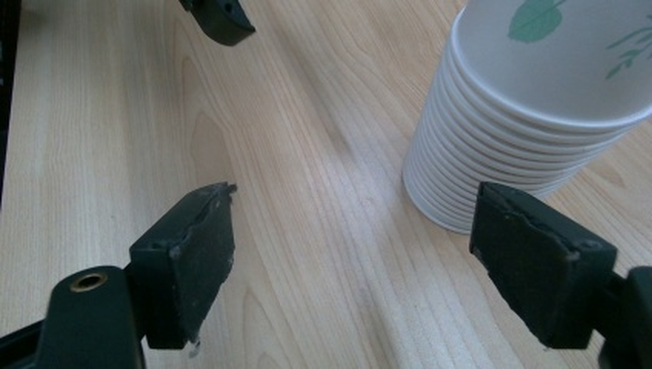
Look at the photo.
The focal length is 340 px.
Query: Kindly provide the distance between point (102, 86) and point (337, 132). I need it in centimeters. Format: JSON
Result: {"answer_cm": 18}
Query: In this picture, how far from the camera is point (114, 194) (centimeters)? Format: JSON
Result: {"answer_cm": 20}
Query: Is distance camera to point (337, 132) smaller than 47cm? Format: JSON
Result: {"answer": true}
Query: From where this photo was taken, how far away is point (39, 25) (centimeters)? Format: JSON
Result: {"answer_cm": 28}
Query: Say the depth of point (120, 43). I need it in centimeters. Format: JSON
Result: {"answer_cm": 26}
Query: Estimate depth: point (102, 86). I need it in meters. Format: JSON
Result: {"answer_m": 0.24}
